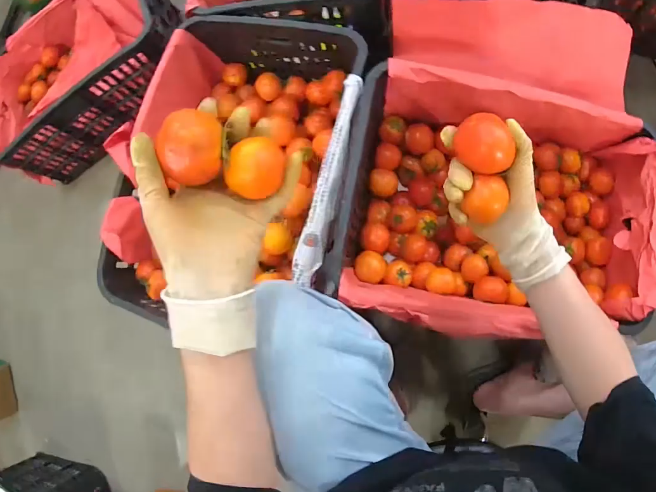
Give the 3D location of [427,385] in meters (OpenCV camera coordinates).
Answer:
(0.189, 0.277, 0.720)

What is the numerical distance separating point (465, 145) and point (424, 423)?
0.61m

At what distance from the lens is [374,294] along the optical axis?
1.614ft

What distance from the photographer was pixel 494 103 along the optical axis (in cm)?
54.8

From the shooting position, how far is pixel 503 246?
1.224 ft

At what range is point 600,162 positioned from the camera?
23.63 inches

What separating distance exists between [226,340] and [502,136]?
28.9cm

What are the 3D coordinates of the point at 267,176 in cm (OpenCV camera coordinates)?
(-4.5, -5.0, 28.2)

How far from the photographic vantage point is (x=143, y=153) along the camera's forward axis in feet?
0.81

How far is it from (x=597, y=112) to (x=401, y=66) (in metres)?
0.32

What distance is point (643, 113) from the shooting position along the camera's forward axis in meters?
0.67

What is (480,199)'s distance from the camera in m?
0.36

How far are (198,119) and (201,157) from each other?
0.095 feet

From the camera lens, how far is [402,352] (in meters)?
0.72

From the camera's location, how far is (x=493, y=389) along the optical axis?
64.5 centimetres

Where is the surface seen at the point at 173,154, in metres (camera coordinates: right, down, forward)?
(-0.107, -0.060, 0.249)
